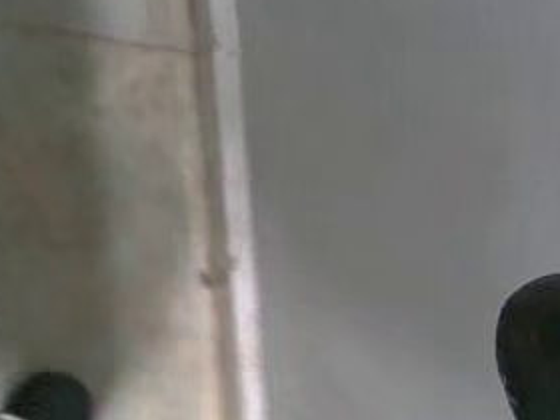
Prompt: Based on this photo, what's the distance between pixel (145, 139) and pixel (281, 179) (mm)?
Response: 109

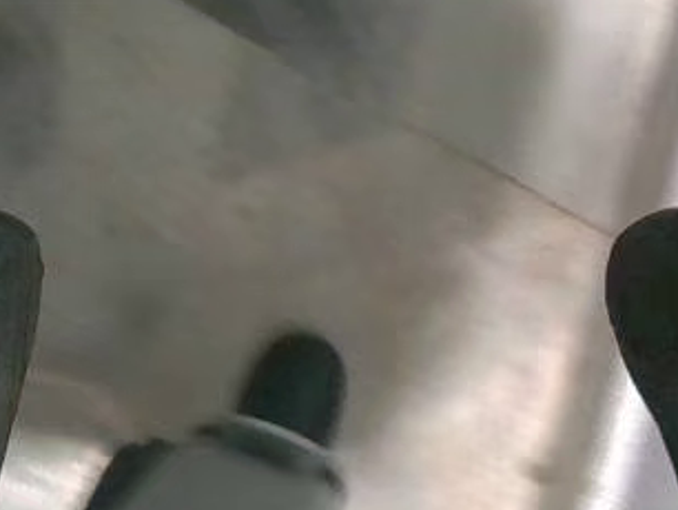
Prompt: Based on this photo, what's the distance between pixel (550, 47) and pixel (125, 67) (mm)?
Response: 308

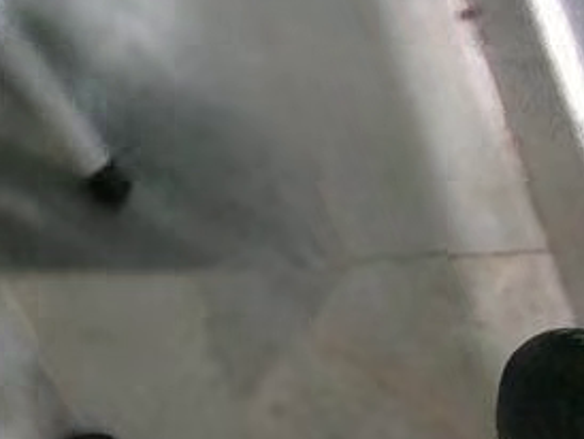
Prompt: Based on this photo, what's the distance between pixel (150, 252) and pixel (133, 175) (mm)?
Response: 61

